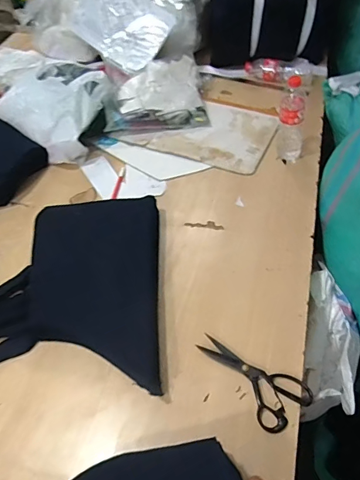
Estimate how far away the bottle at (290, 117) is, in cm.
102.5
